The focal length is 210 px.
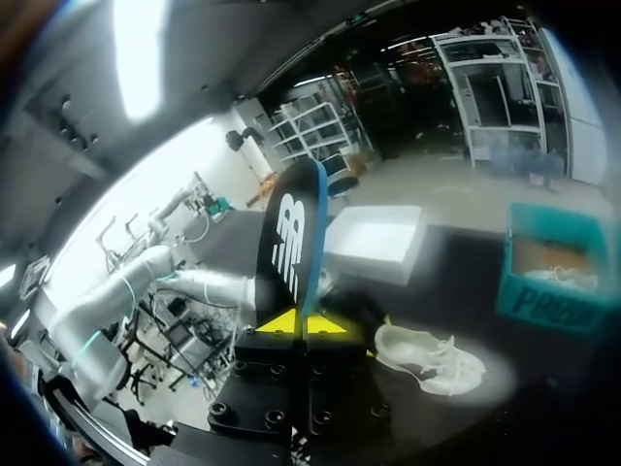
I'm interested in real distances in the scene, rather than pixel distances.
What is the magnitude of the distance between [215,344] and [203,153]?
4014 mm

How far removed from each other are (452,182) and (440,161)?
72.4cm

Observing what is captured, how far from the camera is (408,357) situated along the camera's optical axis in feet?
1.094

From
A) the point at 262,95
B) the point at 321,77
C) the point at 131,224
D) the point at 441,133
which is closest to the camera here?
the point at 131,224

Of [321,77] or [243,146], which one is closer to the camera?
[321,77]

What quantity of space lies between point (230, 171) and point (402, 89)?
4206 mm

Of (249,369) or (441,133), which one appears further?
(441,133)

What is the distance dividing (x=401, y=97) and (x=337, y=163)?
9.241ft

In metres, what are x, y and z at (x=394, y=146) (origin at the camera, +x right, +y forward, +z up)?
(1.959, 3.837, 1.944)

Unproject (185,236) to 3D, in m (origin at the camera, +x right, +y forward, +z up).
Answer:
(-2.195, 3.361, -0.011)

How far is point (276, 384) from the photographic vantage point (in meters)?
0.060

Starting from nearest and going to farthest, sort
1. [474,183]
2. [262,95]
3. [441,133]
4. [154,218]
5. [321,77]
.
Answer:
[154,218] < [474,183] < [441,133] < [321,77] < [262,95]

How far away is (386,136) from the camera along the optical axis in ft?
12.870

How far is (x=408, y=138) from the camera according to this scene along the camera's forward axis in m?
3.633

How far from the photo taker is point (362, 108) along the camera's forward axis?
125.48 inches

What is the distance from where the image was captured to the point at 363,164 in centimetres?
342.2

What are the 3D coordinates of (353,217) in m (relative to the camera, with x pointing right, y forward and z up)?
(0.202, 0.820, 0.073)

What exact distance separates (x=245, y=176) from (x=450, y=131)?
4.717 metres

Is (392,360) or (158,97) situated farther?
(158,97)

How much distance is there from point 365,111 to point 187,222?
4.216 m

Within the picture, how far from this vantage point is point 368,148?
3.442 metres

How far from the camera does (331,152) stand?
13.436 ft

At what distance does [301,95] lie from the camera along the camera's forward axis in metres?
4.051
